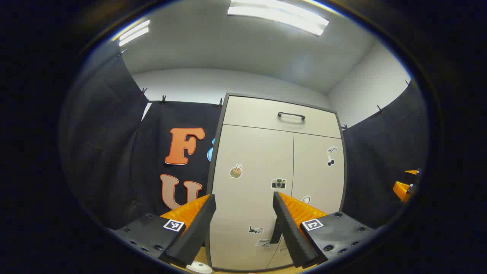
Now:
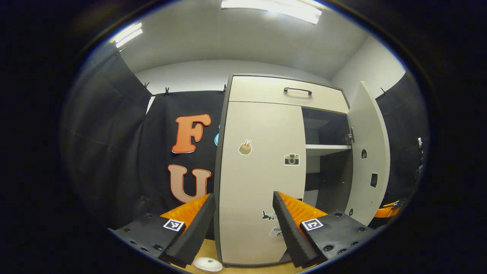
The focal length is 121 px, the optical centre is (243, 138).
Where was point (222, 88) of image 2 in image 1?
[218, 102]
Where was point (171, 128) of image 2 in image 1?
[165, 138]
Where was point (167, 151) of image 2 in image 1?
[160, 160]
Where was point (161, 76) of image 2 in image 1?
[159, 81]
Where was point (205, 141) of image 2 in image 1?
[198, 155]
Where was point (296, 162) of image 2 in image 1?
[282, 186]
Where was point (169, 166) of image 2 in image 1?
[161, 176]
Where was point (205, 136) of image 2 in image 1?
[198, 150]
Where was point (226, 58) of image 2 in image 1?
[226, 68]
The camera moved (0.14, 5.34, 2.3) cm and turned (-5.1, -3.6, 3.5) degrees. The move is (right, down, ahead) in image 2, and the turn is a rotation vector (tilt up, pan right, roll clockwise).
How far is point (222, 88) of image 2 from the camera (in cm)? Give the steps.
Match in image 1: (218, 102)
Lens distortion: too large to triangulate
Depth by eye ~ 98.5 cm
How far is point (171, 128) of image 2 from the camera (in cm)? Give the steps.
Match in image 1: (165, 138)
Lens distortion: too large to triangulate
Depth by eye ~ 82.8 cm
